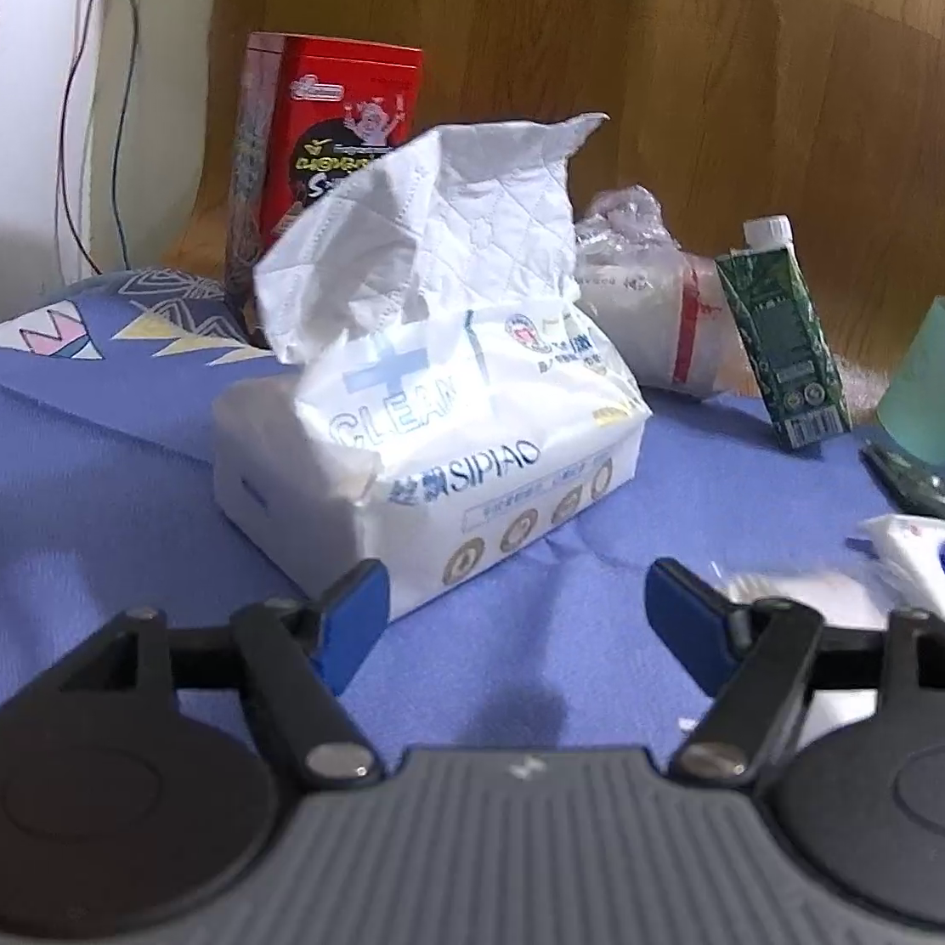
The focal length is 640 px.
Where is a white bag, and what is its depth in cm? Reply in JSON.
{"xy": [456, 410], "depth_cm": 18.2}
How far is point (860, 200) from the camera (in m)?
0.417
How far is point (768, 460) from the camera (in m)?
0.329
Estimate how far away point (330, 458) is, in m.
0.157
